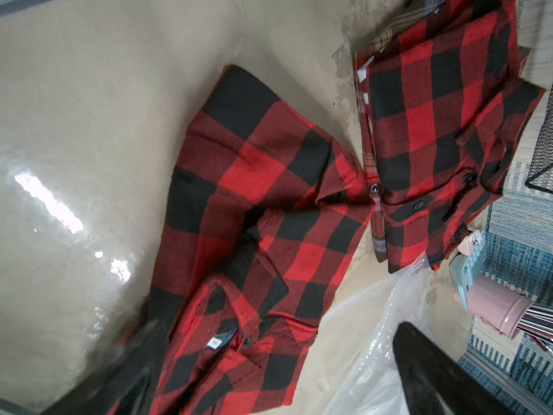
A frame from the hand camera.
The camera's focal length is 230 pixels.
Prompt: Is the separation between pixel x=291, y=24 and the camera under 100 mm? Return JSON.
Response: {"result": false}

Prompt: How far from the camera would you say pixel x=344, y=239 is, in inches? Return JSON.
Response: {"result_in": 10.2}

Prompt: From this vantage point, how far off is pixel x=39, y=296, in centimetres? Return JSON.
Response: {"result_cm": 17.9}

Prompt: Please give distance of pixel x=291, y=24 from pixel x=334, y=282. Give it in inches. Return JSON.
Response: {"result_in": 9.8}

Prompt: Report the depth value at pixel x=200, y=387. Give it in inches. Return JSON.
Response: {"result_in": 8.3}

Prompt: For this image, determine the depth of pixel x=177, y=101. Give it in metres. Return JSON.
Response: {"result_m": 0.176}

